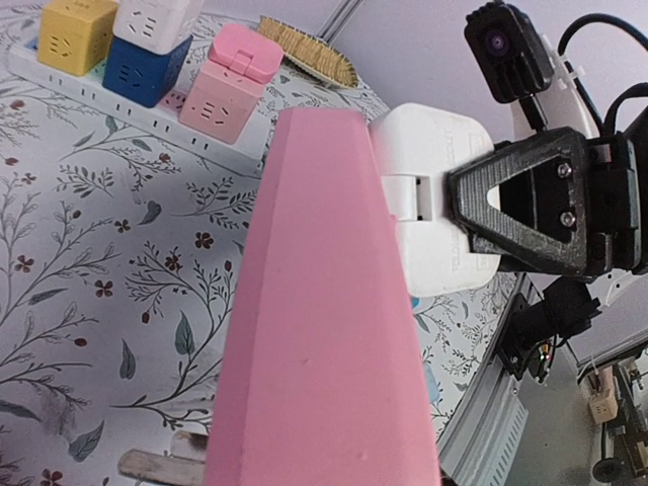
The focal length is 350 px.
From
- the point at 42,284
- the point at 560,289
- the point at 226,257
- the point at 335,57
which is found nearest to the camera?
the point at 42,284

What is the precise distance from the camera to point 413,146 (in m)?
0.11

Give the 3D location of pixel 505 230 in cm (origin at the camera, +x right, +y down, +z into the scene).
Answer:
(6.5, -0.3, 11.0)

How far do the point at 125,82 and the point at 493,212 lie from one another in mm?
301

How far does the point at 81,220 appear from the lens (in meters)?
0.22

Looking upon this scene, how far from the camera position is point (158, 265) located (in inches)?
9.34

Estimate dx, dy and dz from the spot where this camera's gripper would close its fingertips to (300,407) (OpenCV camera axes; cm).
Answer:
(-0.3, -3.0, -5.2)

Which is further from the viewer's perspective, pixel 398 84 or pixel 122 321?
pixel 398 84

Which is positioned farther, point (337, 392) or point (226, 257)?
point (226, 257)

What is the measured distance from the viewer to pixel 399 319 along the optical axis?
52 mm

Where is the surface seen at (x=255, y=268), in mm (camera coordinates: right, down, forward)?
(-12, 6, 62)

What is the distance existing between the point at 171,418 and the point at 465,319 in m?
0.38

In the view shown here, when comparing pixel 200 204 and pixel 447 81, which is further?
pixel 447 81

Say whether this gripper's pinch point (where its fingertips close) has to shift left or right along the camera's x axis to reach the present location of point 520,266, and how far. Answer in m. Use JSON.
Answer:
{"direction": "right", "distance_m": 0.103}

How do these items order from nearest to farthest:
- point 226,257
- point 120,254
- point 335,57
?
point 120,254, point 226,257, point 335,57

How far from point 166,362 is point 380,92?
74.1 centimetres

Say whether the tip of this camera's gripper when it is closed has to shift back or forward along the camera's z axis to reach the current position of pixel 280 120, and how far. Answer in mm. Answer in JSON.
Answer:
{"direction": "forward", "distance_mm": 18}

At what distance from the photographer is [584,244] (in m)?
0.12

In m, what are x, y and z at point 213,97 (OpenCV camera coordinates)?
(-0.091, -0.119, 0.267)

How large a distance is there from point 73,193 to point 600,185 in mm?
336

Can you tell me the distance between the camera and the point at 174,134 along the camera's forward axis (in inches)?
11.60

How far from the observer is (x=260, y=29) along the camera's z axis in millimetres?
518

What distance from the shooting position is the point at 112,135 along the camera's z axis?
0.27 meters

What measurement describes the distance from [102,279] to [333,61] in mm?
590

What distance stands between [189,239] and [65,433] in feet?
0.57

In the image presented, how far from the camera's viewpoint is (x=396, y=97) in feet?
2.42

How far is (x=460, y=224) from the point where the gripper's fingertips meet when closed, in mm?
75
